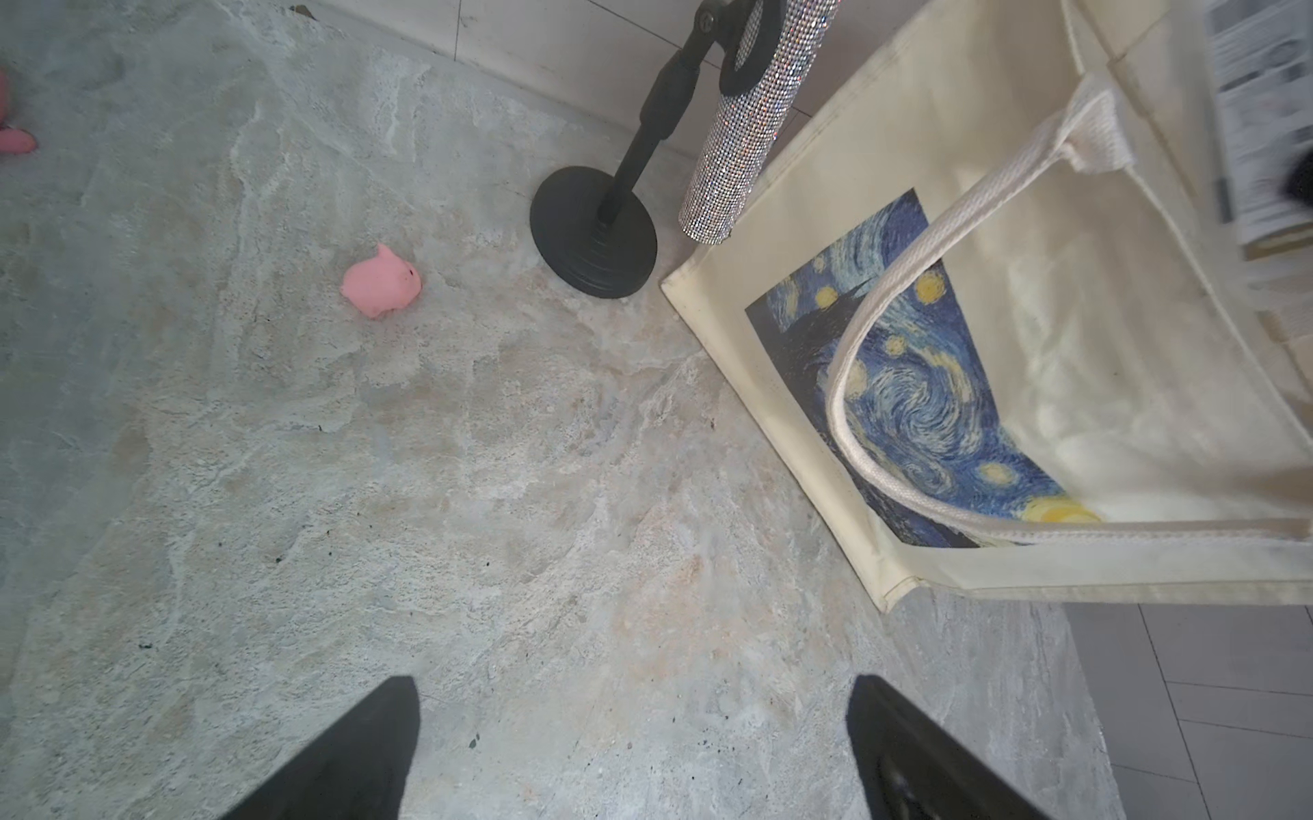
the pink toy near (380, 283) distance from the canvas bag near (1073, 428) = 38.2 cm
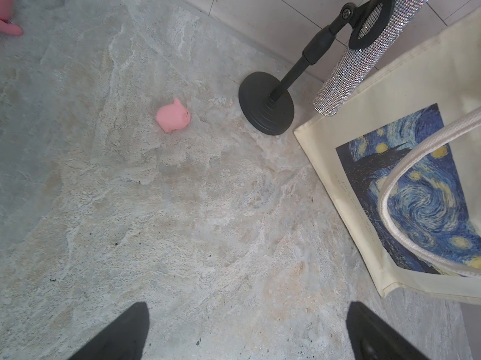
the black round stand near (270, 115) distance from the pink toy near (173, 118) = 16.6 cm
